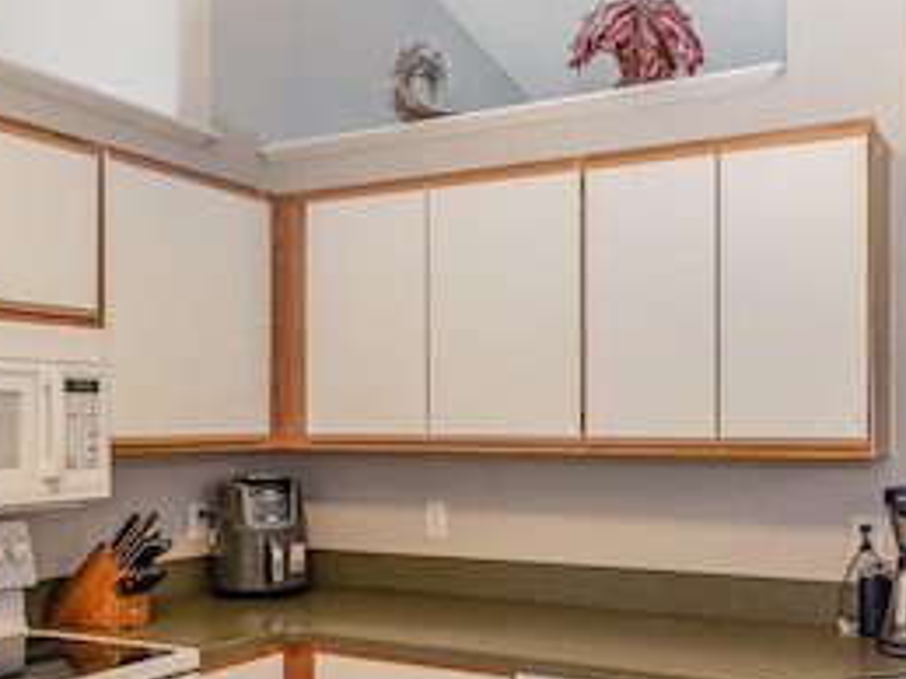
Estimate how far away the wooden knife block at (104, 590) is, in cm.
254.5
